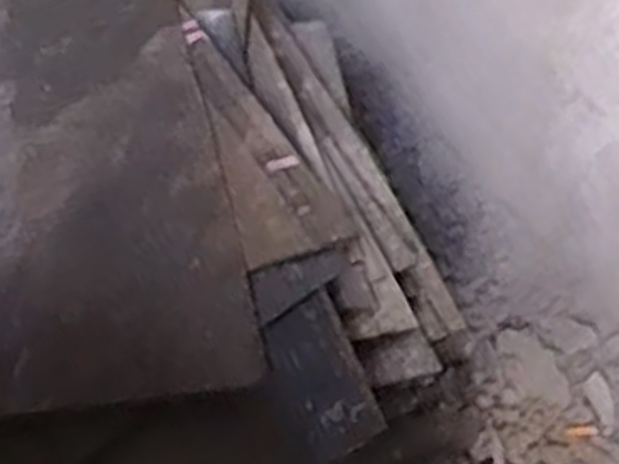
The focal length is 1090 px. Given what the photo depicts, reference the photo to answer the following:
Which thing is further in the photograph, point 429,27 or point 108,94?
point 429,27

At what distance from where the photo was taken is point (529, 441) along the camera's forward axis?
1.005 meters

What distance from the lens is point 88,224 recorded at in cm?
66.9

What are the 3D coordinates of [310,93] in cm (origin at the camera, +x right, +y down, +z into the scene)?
(0.1, -11.0, 86.2)

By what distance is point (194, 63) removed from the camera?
779 mm

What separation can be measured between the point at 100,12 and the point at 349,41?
0.634m

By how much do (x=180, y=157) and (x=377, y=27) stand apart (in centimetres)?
72.6

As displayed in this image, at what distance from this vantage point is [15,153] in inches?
28.12

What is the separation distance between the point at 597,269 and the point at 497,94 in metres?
0.220

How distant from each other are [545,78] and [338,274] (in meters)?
0.477

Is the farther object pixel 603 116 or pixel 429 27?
pixel 429 27

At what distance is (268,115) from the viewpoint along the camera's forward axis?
2.485ft

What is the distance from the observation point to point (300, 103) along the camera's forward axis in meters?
0.831

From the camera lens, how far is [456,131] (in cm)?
124.7

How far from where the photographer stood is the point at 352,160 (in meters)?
0.790

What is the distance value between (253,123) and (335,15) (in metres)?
0.747

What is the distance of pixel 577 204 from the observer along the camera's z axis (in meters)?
1.066

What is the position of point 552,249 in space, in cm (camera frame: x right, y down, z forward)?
(25.3, 1.8, 112.0)

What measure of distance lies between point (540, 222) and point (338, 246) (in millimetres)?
523

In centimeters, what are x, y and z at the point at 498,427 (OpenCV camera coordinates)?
(18.0, 18.7, 102.5)

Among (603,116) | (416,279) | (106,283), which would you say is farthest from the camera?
(603,116)

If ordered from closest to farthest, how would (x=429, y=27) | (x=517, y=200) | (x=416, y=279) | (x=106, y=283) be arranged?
(x=106, y=283), (x=416, y=279), (x=517, y=200), (x=429, y=27)

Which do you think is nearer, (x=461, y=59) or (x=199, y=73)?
(x=199, y=73)
